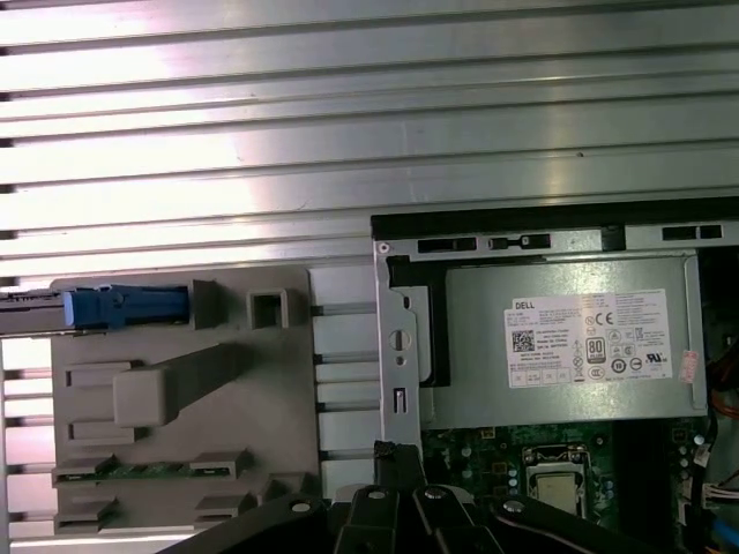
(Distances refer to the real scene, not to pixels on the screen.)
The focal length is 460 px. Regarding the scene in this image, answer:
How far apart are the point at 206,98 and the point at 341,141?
0.397 ft

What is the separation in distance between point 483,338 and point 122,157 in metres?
0.34

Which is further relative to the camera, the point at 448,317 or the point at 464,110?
the point at 464,110

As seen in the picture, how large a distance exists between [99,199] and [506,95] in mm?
354

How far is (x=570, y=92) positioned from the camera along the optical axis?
37.8 centimetres

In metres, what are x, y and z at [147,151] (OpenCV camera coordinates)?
(-0.189, -0.111, 0.385)

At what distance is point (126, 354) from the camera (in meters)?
0.37

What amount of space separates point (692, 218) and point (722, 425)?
228mm

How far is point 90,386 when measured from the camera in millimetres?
370

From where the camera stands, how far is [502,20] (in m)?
0.38

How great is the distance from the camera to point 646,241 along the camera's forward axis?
20.6 centimetres

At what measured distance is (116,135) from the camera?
0.39 m

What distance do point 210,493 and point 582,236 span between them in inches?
13.28

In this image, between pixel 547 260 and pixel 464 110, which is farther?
pixel 464 110

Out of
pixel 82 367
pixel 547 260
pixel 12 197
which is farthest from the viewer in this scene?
pixel 12 197

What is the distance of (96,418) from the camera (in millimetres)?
370

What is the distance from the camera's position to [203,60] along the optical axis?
385 millimetres

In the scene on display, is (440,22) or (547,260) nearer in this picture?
(547,260)

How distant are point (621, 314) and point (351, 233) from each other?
21.9cm

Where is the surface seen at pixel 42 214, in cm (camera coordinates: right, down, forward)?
(-28.1, -5.9, 38.7)

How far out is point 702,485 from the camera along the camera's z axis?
32.6 centimetres

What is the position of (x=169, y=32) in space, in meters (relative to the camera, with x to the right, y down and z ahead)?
(-0.172, -0.213, 0.386)

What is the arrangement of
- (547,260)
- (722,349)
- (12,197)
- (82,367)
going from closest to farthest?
(547,260), (722,349), (82,367), (12,197)
